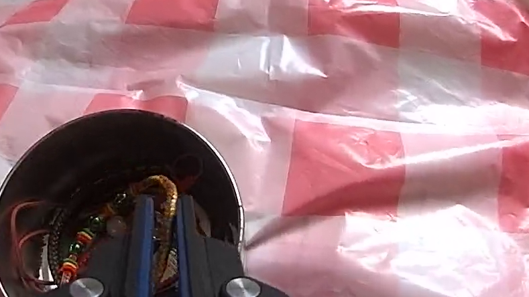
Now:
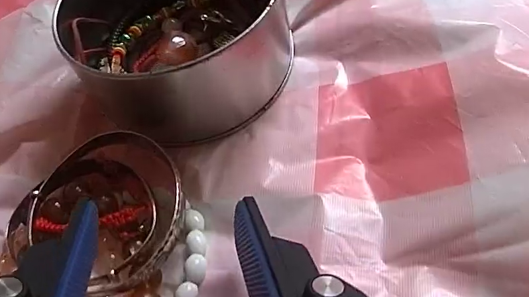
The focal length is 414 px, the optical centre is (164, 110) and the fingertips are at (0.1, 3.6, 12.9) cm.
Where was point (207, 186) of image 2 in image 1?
out of view
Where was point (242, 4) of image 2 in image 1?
[196, 224]
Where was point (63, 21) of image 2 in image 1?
[2, 209]
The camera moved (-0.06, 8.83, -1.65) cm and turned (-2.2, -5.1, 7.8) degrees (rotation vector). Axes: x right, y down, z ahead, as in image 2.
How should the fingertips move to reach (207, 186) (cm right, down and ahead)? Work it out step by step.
Match in image 1: out of view, so can't triangulate
Estimated depth: about 15.4 cm
Right of the camera = (x - centre x) * depth / focal length = (207 - 164) * 15.4 / 414 = 1.6 cm
Down from the camera = (y - centre y) * depth / focal length = (186 - 110) * 15.4 / 414 = 2.8 cm
Offset = (right, down, depth) - fingertips = (1.6, 2.8, 15.4) - (0.1, 3.6, 12.9) = (1.5, -0.8, 2.5) cm
Is that point where the fingertips would close? no
